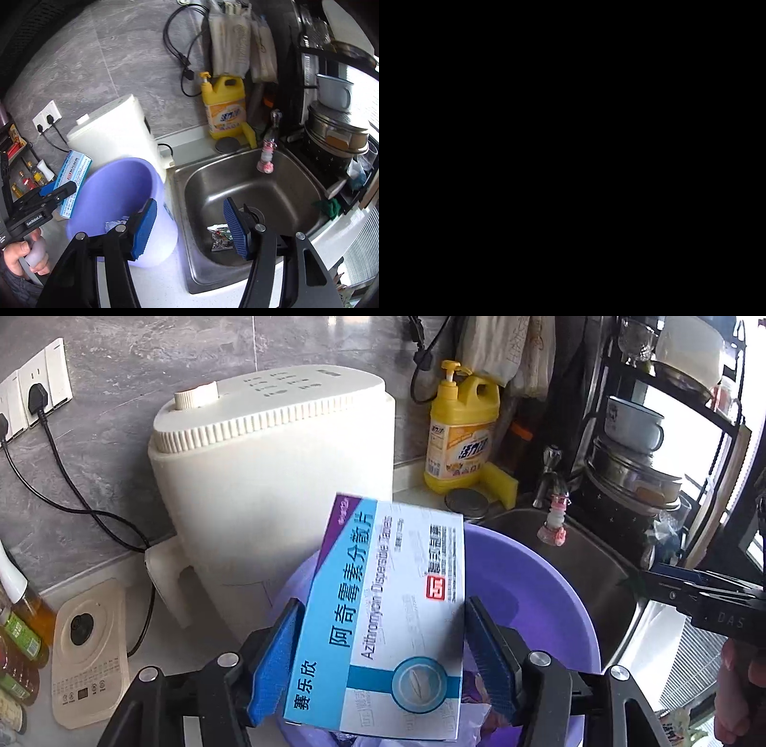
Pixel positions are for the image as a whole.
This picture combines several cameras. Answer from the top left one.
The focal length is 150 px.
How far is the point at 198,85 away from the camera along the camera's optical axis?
432 mm

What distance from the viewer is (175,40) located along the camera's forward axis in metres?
0.328

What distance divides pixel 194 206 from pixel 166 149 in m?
0.208

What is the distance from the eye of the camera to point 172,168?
1.467 feet

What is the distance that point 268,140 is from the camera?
0.303 metres

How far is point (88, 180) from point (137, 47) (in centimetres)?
39.8

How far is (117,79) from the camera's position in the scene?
370 mm

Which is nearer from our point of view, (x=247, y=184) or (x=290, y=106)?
(x=290, y=106)

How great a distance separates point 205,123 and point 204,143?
0.268 feet

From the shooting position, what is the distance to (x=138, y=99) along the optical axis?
0.428 m

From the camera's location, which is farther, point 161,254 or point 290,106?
point 290,106

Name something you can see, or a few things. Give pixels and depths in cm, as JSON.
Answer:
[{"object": "white counter", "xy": [154, 284], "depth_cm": 20.7}, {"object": "sink", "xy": [296, 184], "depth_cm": 34.9}]

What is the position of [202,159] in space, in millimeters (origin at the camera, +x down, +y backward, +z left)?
(-8, -450, -40)

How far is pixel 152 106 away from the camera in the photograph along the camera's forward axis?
454 millimetres

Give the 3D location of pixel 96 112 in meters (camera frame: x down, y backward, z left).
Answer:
(-0.137, -0.320, 0.253)

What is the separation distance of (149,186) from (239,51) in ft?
1.391

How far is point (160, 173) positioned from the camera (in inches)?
15.42

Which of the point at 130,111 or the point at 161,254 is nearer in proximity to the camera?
the point at 161,254
